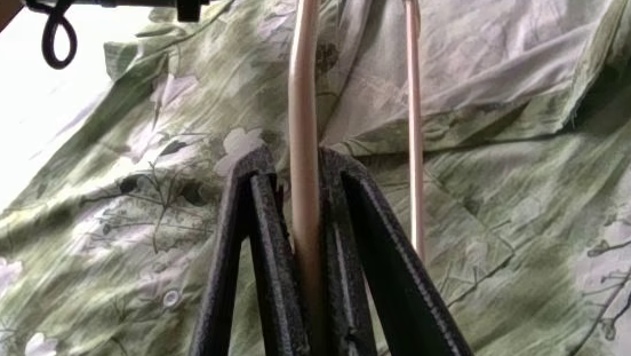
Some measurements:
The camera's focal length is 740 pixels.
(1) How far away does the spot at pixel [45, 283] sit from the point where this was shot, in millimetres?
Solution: 560
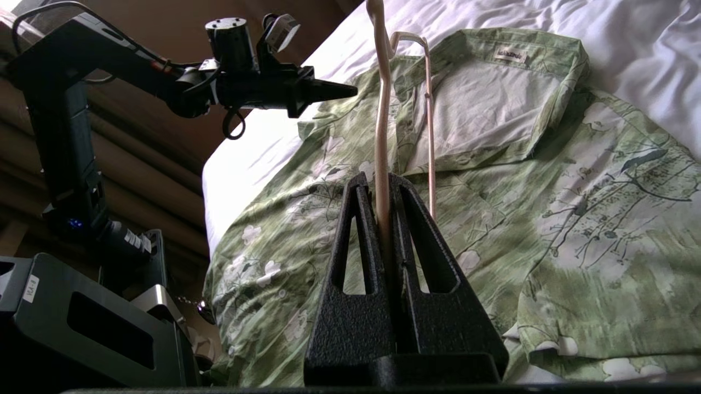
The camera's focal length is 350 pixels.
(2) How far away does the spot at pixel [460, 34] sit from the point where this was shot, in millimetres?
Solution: 520
